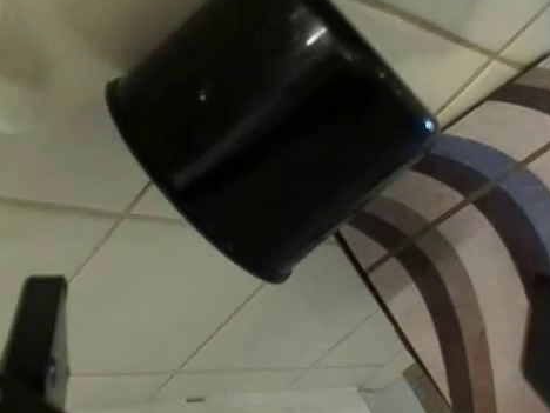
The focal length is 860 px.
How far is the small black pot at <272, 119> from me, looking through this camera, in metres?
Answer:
It's roughly 0.210 metres from the lens.
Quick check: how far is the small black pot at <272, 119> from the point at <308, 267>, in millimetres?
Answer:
Just about 229 millimetres.
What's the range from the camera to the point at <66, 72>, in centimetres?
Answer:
Estimated at 24.9 centimetres.
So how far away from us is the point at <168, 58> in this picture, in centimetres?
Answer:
It's about 22.1 centimetres away.
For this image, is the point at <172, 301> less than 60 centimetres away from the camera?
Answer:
Yes.
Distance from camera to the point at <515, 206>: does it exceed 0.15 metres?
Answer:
Yes.
